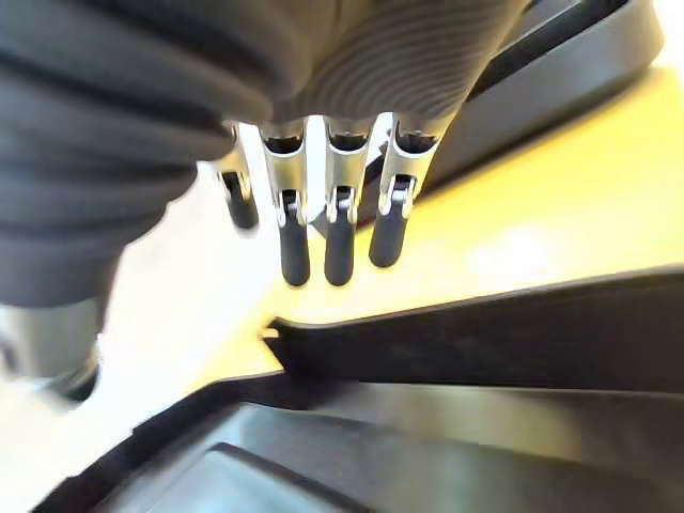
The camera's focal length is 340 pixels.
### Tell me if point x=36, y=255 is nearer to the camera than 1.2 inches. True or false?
false

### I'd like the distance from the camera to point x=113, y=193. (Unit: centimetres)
6.1 centimetres

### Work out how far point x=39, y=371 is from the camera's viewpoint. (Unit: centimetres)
10.3 centimetres

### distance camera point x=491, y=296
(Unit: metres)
0.121 metres

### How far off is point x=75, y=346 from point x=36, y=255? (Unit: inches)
1.9 inches

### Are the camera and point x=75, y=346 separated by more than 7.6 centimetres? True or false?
true

